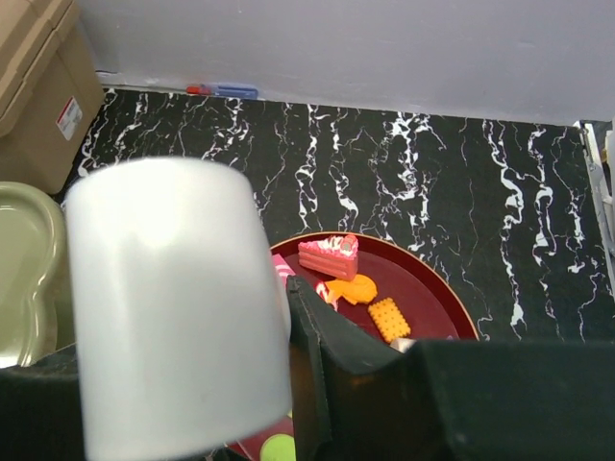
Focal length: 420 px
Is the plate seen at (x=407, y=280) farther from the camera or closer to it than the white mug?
farther
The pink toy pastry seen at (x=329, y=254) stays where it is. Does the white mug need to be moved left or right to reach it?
right
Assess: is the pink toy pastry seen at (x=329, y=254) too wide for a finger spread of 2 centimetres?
yes
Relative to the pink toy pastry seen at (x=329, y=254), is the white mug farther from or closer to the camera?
closer
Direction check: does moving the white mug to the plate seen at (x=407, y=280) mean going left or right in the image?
right
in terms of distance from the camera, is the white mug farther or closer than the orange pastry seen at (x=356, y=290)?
closer
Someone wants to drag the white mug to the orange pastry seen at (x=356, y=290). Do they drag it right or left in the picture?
right
